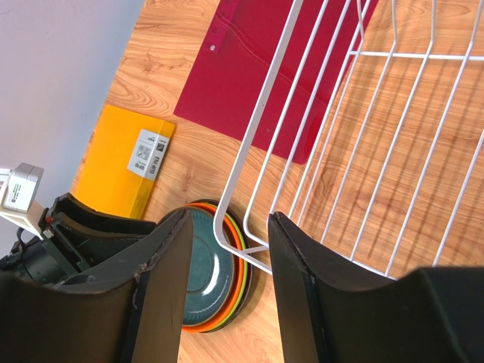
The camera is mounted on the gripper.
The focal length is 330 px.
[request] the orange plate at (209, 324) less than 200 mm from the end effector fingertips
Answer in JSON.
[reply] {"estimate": false}
